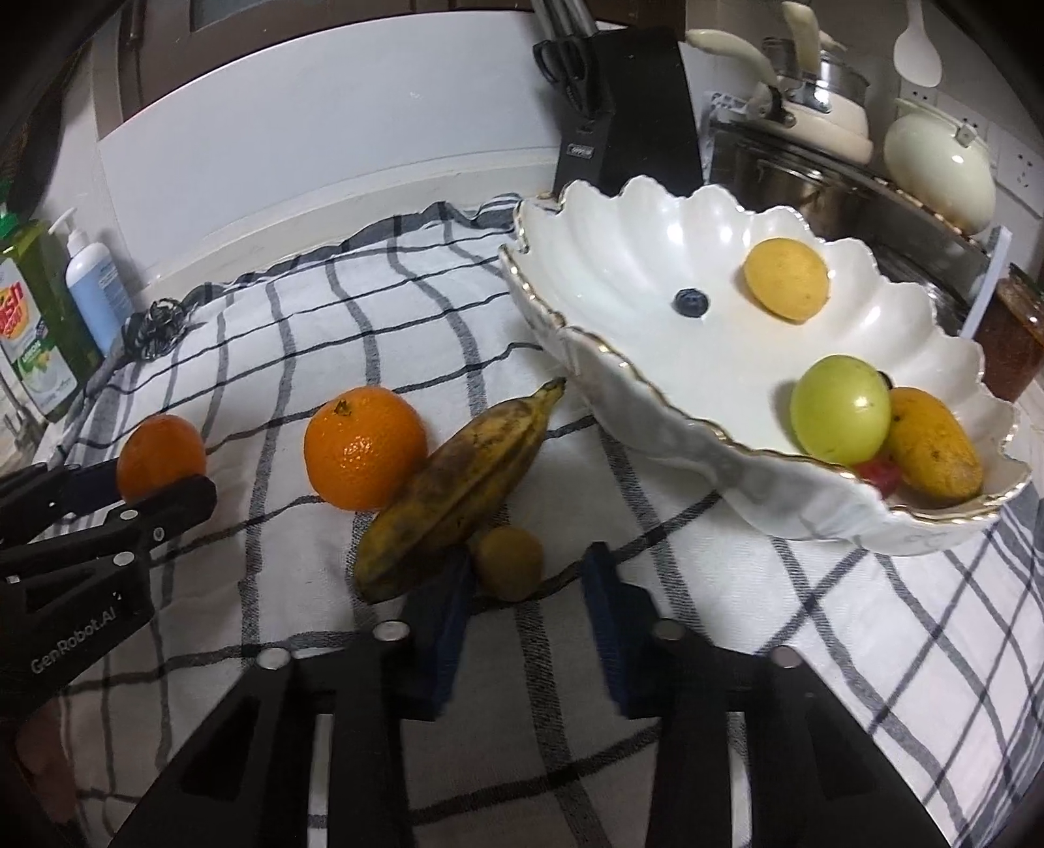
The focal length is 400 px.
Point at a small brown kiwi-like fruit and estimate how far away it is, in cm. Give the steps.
Pixel: (507, 562)
Edge pixels: (497, 522), (522, 600)
Apparent size = sqrt((522 - 497)^2 + (600 - 522)^2) = 82 px
True size: about 2.5 cm
Depth = focal length * true size / apparent size = 400 * 2.5 / 82 = 12.2 cm
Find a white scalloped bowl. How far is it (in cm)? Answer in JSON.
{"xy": [586, 261], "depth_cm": 21.0}
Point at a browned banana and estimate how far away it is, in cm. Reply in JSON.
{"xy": [463, 475], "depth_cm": 12.5}
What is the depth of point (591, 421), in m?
0.17
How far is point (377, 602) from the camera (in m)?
0.11
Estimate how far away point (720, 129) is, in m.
0.35
